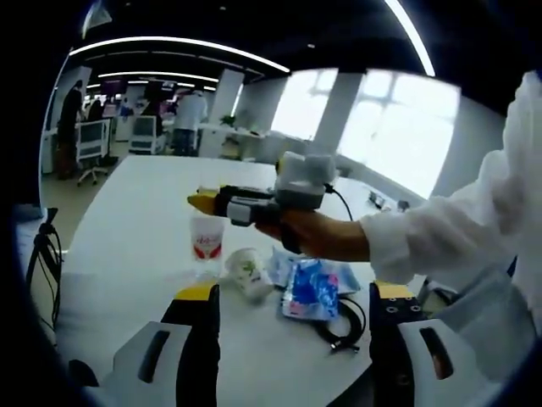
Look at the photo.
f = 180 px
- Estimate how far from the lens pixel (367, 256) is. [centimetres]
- That's 23.4cm.
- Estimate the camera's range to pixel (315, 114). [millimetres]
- Pixel (315, 114) sits about 3368mm away.
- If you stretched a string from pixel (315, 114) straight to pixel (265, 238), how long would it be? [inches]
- Close to 141.1in.
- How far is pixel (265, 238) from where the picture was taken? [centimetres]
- 48.6cm or so.
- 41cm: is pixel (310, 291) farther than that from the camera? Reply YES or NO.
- NO
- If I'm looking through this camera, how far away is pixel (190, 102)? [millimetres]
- The camera is 1948mm from pixel (190, 102).
